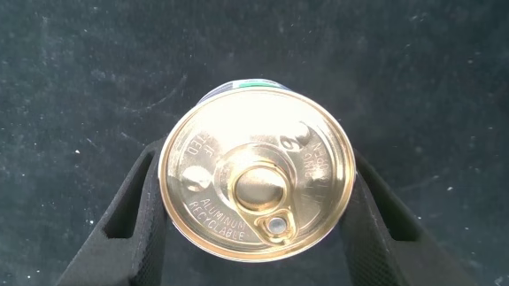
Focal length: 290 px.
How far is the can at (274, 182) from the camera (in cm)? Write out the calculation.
Physical size ~ 6.2 cm
Opposite edges: (172, 131), (340, 215)
Apparent size = sqrt((340 - 172)**2 + (215 - 131)**2) = 188 px
Depth = focal length * physical size / apparent size = 290 * 6.2 / 188 = 9.6 cm
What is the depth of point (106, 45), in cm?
11.5
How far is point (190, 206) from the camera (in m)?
0.098
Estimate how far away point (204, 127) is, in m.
0.091
